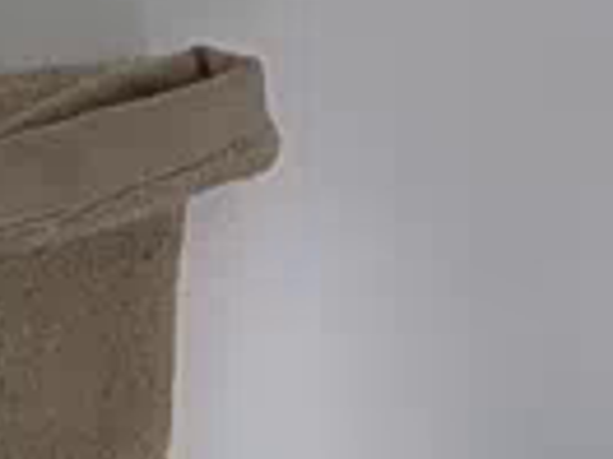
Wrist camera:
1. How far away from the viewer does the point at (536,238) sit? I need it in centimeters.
Maybe 39.0 centimeters.
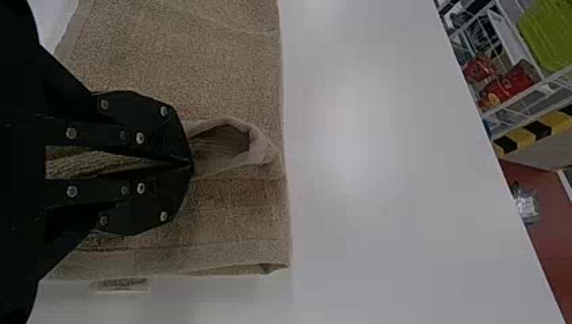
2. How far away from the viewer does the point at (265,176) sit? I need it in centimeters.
Maybe 22.1 centimeters.
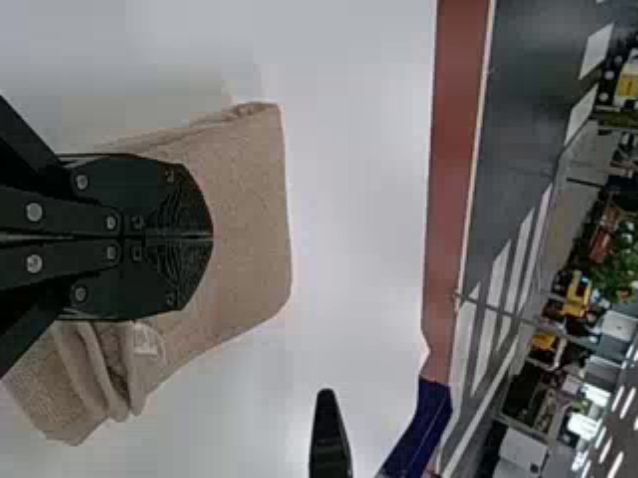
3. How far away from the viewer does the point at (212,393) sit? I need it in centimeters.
Maybe 40.5 centimeters.
